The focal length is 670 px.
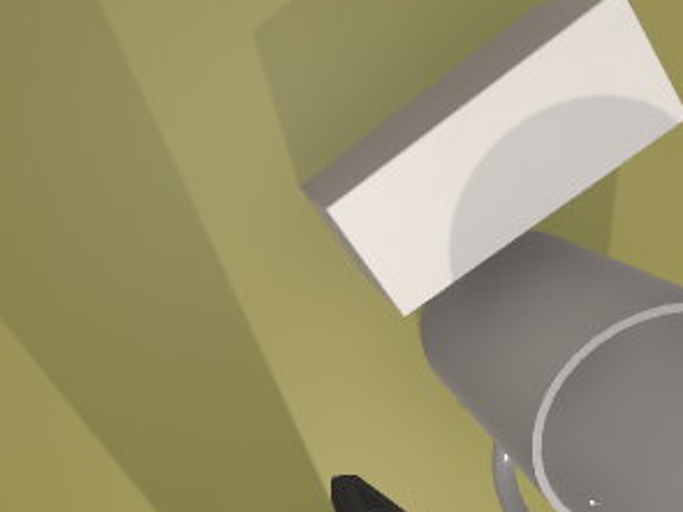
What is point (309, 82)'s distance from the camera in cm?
29.5

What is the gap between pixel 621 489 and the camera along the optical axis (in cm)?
27.9

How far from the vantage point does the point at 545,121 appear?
262mm

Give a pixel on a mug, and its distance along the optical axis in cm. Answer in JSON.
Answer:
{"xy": [626, 408], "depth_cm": 31.7}

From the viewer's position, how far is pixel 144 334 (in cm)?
30.4

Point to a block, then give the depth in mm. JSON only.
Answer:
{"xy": [496, 144], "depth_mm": 260}
